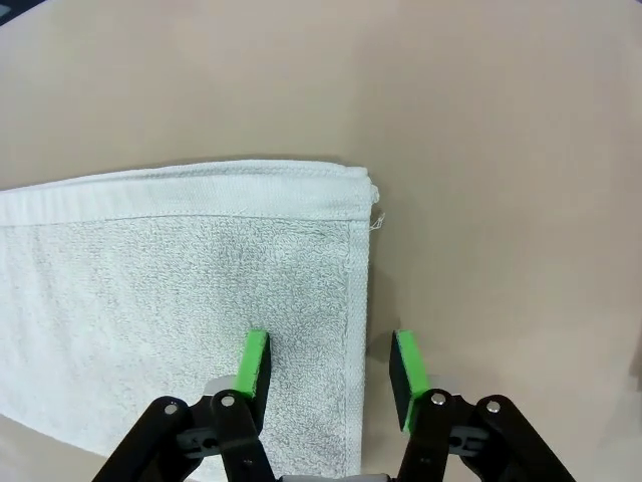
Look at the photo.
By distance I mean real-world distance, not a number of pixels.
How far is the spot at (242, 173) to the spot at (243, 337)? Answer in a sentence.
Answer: The actual distance between the spot at (242, 173) and the spot at (243, 337) is close to 0.074 meters.
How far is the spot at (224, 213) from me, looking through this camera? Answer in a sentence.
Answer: The range from the camera to the spot at (224, 213) is 0.145 meters.
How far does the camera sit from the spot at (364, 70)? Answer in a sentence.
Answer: From the viewpoint of this photo, the spot at (364, 70) is 0.128 meters away.
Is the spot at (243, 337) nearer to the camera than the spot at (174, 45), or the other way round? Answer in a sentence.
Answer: Weighing the spot at (174, 45) against the spot at (243, 337) for camera distance, the nearer is the spot at (174, 45).
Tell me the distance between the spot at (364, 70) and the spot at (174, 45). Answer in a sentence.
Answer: In the real scene, the spot at (364, 70) and the spot at (174, 45) are separated by 0.082 meters, point to point.
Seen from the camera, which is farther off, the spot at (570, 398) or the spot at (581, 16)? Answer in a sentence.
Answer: Between the spot at (570, 398) and the spot at (581, 16), the object deeper in the scene is the spot at (570, 398).
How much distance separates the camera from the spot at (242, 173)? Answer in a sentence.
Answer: The distance from the camera to the spot at (242, 173) comes out to 0.140 meters.
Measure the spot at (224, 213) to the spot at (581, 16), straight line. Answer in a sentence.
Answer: The Euclidean distance from the spot at (224, 213) to the spot at (581, 16) measures 0.188 meters.
